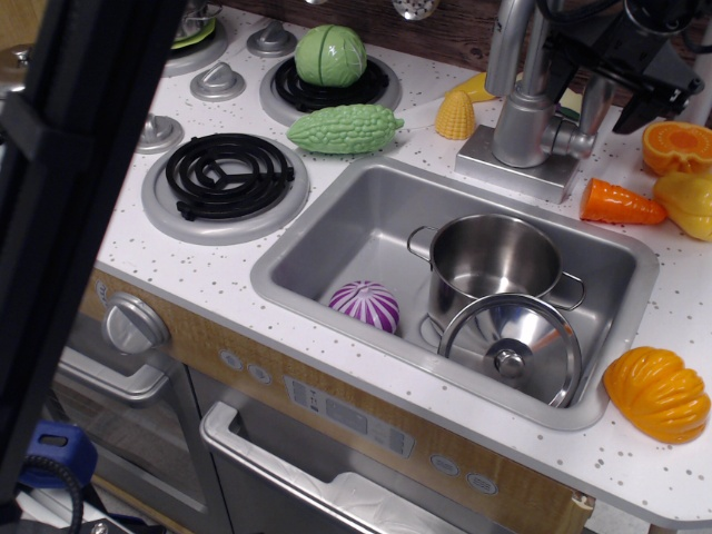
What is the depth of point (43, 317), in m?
0.172
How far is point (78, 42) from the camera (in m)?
0.144
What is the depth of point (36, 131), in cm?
15.4
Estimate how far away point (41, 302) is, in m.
0.169
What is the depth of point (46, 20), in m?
0.153
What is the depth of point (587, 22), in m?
0.448
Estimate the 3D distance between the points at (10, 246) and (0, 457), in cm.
6.5
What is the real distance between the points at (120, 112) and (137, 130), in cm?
0.7
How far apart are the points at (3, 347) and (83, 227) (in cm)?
3.6
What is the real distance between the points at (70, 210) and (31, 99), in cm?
2.7
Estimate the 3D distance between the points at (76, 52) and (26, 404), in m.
0.096
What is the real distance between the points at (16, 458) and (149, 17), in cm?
12.7
